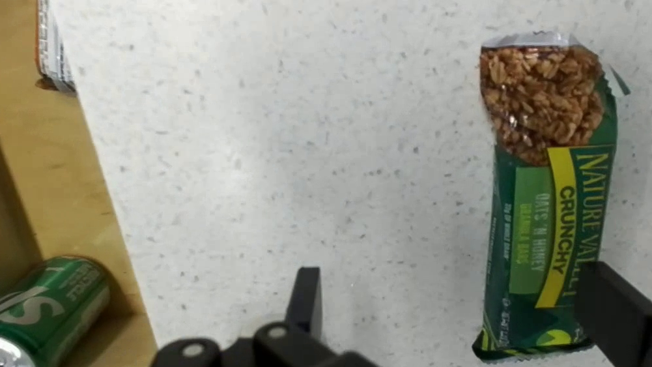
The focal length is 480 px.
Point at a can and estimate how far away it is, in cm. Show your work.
Location: (6, 351)
Endpoints: (0, 297), (58, 365)
Apparent size = √((58 − 0)² + (365 − 297)²) = 89 px
True size ≈ 5.6 cm
Distance = focal length × true size / apparent size = 480 × 5.6 / 89 = 30.2 cm
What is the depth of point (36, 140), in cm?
33.7
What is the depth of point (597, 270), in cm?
14.9
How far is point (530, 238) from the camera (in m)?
0.184
